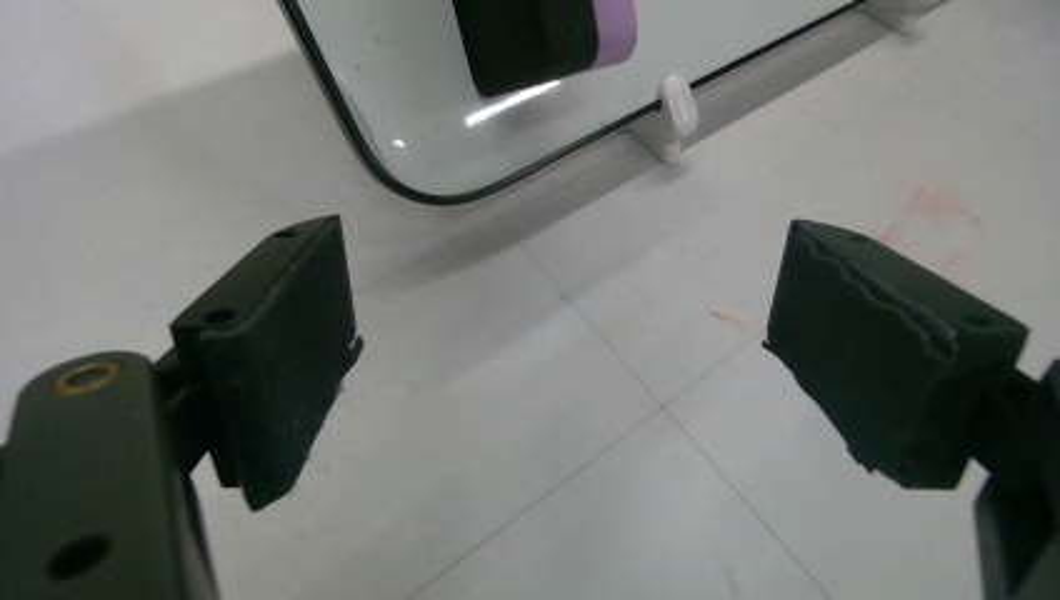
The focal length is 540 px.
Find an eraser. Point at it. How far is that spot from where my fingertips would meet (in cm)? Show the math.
Where the fingertips would meet: pixel (554, 276), depth ~ 10.8 cm
Eraser: pixel (543, 38), depth ~ 13.1 cm
Ahead = object depth - fingertip depth = 13.1 - 10.8 = 2.3 cm
Right of the fingertips ~ -0.1 cm
Down from the fingertips ~ -5.9 cm
Distance = sqrt(ahead**2 + right**2 + down**2) = sqrt(2.3**2 + (-0.1)**2 + (-5.9)**2) = 6.3 cm
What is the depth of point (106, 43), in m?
0.253
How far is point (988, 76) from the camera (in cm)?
26.6
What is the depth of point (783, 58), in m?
0.266
